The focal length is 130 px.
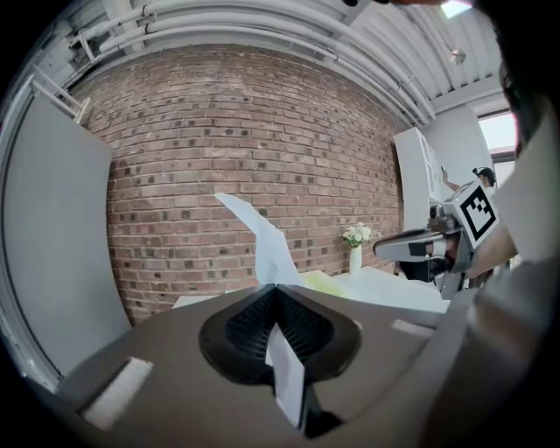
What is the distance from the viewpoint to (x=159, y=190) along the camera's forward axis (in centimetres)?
48.7

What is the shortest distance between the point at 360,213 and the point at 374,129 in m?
0.882

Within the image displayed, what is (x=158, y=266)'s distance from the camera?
490mm

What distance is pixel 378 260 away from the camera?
37.76 inches

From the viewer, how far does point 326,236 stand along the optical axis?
768 mm

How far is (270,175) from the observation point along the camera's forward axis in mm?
650

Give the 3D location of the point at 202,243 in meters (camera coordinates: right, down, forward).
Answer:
(-0.356, 0.102, 0.560)

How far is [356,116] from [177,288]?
174.0cm

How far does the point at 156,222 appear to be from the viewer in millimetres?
487

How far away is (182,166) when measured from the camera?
517 millimetres

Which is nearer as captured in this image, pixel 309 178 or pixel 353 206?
pixel 309 178

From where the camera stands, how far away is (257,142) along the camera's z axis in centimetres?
62.3

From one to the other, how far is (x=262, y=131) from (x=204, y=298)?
0.910m

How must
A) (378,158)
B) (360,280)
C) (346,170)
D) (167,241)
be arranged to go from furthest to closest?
(378,158) → (346,170) → (360,280) → (167,241)

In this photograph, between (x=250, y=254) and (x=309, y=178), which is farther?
(x=309, y=178)

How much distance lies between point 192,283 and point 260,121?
923 mm

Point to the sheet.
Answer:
(261,238)

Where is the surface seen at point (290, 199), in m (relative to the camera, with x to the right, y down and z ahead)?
(0.063, -0.117, 0.688)
